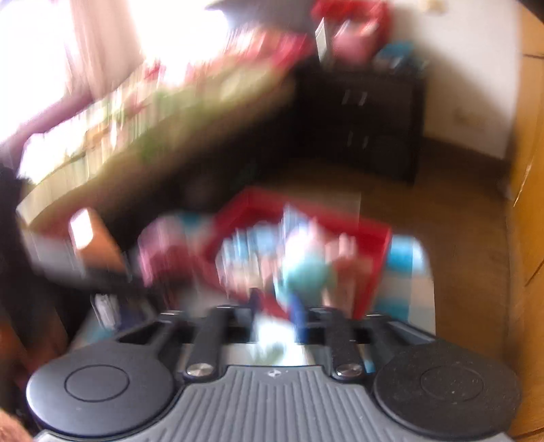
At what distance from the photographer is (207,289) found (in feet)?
1.39

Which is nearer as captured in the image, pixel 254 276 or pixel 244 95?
pixel 254 276

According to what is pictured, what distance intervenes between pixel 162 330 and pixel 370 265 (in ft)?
1.25

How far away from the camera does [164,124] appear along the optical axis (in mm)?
617

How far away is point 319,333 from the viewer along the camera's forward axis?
0.275ft

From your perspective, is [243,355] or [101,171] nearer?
[243,355]

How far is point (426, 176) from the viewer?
3.258 ft

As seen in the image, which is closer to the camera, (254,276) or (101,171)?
(254,276)

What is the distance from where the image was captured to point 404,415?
3.8 centimetres

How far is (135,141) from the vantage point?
0.54 m

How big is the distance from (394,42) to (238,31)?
33.33 inches

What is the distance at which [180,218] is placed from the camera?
1.901ft

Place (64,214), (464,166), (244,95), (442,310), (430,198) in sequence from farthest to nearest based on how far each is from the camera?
1. (464,166)
2. (430,198)
3. (244,95)
4. (442,310)
5. (64,214)

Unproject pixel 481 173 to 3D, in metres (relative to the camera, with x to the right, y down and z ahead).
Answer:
(1.075, -0.330, 0.959)

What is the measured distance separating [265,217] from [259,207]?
23mm

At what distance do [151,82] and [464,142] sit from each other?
178.4cm

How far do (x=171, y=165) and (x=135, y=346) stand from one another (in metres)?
0.69

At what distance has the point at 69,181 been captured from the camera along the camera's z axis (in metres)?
0.43

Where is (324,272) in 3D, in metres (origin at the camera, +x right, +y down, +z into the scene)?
(0.056, 0.040, 0.280)

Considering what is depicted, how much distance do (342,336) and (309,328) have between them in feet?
0.05

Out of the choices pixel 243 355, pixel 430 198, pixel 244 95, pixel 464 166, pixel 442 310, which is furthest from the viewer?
pixel 464 166

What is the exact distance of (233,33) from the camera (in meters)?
1.11

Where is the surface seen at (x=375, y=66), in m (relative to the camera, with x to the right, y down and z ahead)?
(0.369, -0.622, 0.717)
